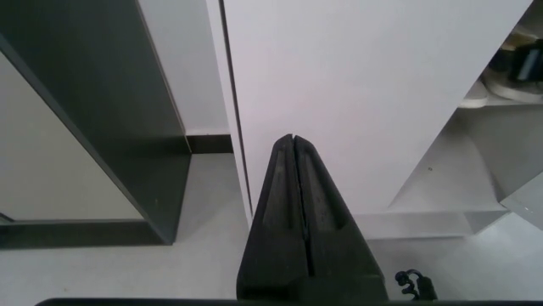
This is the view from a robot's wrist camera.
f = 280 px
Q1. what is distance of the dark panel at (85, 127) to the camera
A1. Estimated at 29.0 cm.

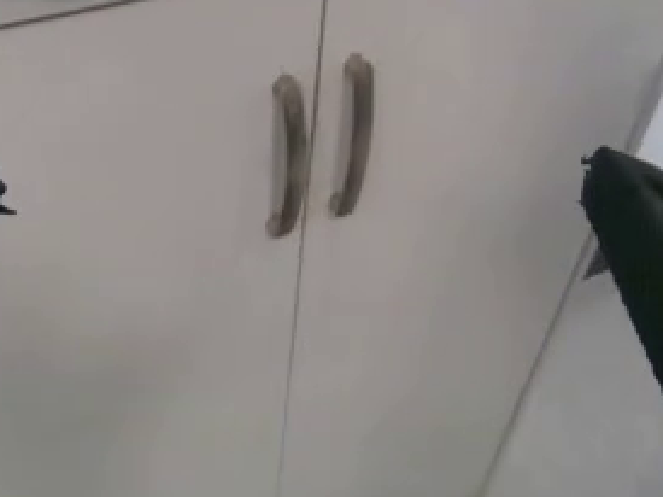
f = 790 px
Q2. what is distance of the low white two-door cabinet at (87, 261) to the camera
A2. Estimated at 30.6 cm.

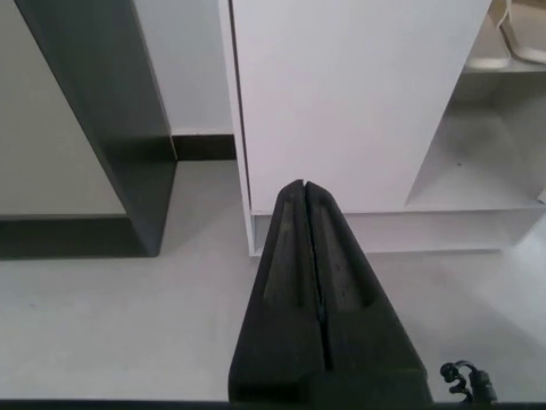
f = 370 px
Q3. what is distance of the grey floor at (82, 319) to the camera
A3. Estimated at 56.3 cm.

